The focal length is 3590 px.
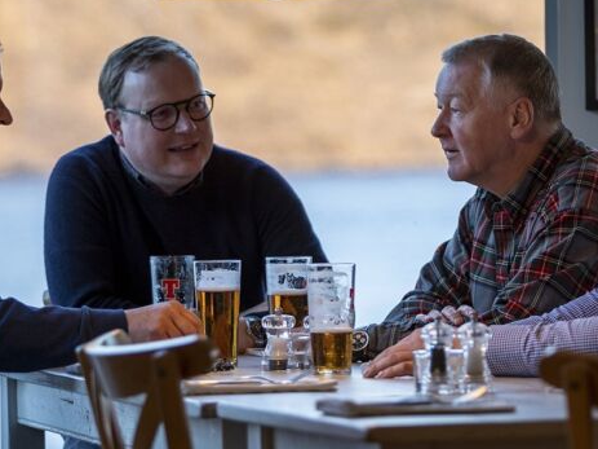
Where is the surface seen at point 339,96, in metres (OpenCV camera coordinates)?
(0.10, -0.33, 9.15)

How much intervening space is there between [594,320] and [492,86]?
140 cm

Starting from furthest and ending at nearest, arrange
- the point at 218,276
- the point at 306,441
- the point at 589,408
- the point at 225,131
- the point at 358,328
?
1. the point at 225,131
2. the point at 358,328
3. the point at 218,276
4. the point at 306,441
5. the point at 589,408

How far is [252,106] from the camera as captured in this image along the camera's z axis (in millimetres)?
9141

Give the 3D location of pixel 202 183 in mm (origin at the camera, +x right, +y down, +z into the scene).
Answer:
(-206, -88, 7644)

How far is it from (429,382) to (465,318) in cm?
135

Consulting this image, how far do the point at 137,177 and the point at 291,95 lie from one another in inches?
66.6

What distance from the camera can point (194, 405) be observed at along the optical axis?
530 centimetres

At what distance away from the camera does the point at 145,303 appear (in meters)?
7.41

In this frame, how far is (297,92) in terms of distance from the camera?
360 inches

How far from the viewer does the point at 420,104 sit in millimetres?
9096

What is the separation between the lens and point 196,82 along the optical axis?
7385 mm

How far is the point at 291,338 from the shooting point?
249 inches

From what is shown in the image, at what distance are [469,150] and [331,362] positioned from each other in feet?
3.51

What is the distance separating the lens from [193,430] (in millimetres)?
5560

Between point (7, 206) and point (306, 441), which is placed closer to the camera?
point (306, 441)

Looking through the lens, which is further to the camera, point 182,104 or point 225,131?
point 225,131

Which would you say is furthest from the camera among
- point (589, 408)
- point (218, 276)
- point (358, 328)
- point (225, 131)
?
point (225, 131)

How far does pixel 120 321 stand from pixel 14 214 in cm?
313

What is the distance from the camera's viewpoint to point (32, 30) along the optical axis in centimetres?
925

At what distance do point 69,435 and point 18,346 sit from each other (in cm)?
61

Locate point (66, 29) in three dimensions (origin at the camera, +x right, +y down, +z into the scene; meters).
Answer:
(-0.60, -0.50, 9.23)

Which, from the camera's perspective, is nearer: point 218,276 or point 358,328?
point 218,276
